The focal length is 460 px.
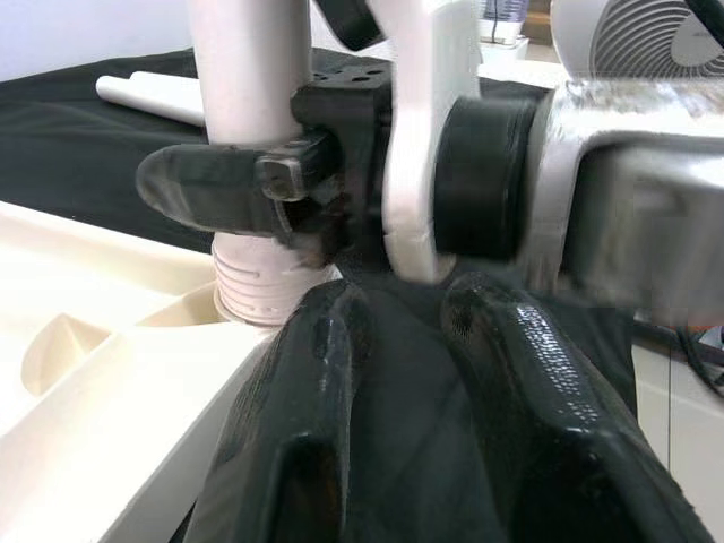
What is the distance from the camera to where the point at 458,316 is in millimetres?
90

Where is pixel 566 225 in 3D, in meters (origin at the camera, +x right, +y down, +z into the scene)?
(0.044, -0.010, 0.100)

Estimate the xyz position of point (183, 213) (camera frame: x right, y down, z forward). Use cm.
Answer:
(-5.3, -1.7, 13.5)

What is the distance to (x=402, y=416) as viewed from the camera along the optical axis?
19.1 cm

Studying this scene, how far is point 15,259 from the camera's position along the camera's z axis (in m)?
0.242

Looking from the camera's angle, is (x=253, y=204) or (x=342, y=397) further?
(x=253, y=204)

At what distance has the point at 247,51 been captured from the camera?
0.403 feet

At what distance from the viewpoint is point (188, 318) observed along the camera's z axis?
19.1 centimetres

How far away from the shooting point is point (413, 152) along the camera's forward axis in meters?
0.103

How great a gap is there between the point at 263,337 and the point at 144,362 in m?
0.042

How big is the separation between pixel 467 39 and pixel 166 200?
95mm

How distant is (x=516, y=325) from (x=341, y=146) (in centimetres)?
7.0

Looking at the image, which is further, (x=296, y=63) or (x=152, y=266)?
(x=152, y=266)

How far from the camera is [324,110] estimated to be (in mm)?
121

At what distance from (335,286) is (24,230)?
23.7 centimetres

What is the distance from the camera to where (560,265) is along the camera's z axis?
4.23 inches

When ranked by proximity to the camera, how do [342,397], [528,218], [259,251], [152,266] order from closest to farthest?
1. [342,397]
2. [528,218]
3. [259,251]
4. [152,266]

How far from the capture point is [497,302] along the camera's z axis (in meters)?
0.079

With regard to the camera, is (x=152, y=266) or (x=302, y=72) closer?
(x=302, y=72)

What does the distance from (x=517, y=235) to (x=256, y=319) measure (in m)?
0.104

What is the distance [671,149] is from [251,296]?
133 millimetres

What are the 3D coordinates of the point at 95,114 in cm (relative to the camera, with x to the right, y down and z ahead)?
(-26.8, -15.5, 45.5)

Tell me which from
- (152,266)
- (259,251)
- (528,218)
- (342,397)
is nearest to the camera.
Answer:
(342,397)
